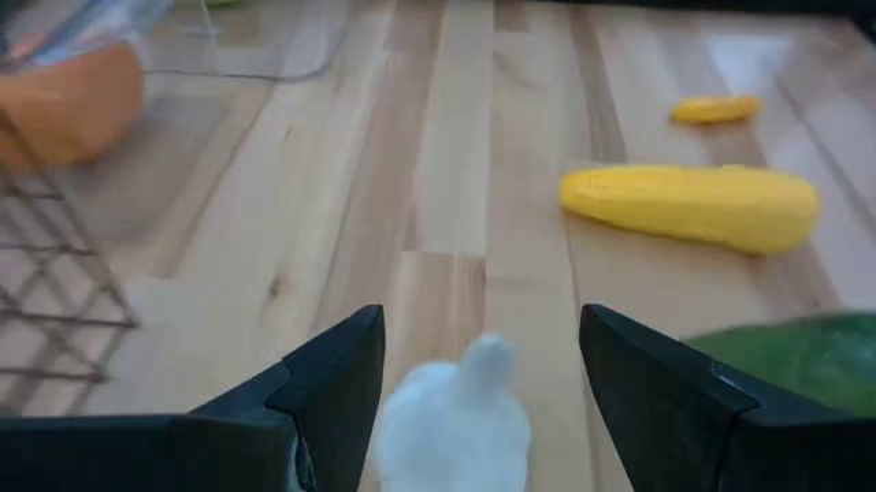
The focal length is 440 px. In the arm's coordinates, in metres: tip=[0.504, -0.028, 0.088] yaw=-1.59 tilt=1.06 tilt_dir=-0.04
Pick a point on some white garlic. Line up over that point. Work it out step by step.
White garlic: pixel (455, 424)
Where the gripper would land: (475, 368)
Offset right in the picture ≈ -0.005 m
Offset up in the picture ≈ -0.008 m
Picture right, in the arm's axes = (cos(yaw), sin(yaw)) = (cos(-1.59), sin(-1.59)) = (-0.019, -1.000)
Picture up, in the arm's axes = (-sin(yaw), cos(yaw)) = (1.000, -0.019)
Move = offset right · picture right + offset up · picture up = -0.005 · (-0.019, -1.000) + (-0.008) · (1.000, -0.019) = (-0.008, 0.005) m
New position = tip + move = (0.504, -0.028) + (-0.008, 0.005) = (0.496, -0.023) m
Length of the move = √((-0.008)² + 0.005²) = 0.009 m
Lined up already (within 0.02 m)? 0.009 < 0.02, so yes
